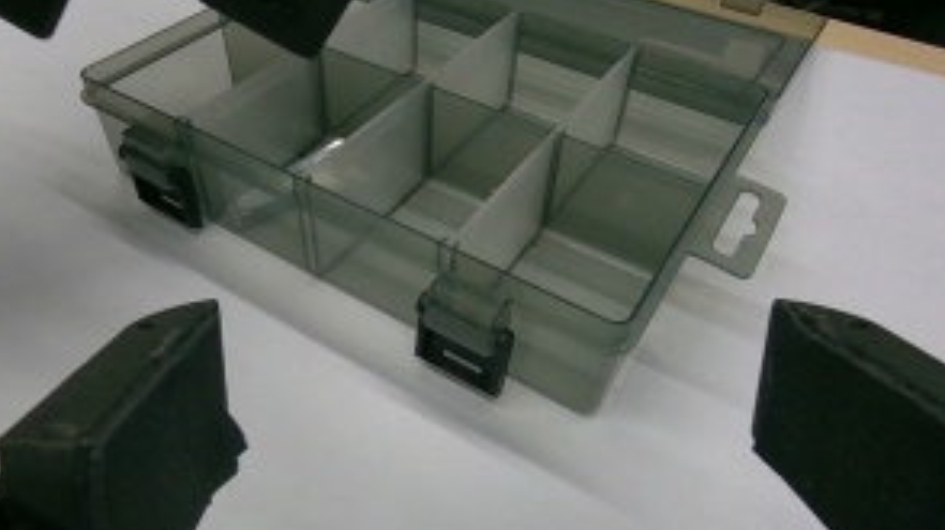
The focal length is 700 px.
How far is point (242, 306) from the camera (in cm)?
21.7
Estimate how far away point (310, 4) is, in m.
0.189
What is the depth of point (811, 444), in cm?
8.4
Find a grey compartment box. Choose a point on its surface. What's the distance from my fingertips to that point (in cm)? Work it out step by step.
Where the fingertips would meet: pixel (487, 335), depth ~ 11.2 cm
Grey compartment box: pixel (477, 165), depth ~ 24.3 cm
Forward = object depth - fingertip depth = 24.3 - 11.2 = 13.1 cm
Right of the fingertips ~ 0.7 cm
Down from the fingertips ~ -5.1 cm
Total distance = sqrt(forward**2 + right**2 + down**2) = sqrt(13.1**2 + 0.7**2 + (-5.1)**2) = 14.1 cm
